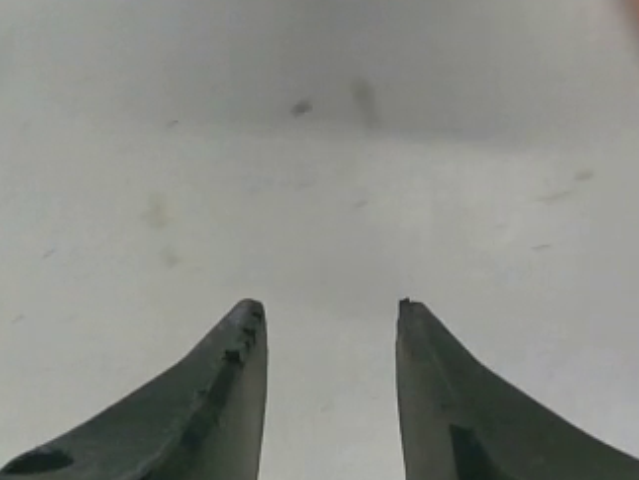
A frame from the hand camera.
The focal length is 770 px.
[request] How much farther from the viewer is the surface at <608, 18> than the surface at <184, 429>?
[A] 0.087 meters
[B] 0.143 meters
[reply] [A] 0.087 meters
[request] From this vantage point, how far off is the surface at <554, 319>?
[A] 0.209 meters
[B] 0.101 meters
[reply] [A] 0.209 meters
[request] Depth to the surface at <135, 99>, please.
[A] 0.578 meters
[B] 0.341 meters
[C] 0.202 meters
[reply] [C] 0.202 meters
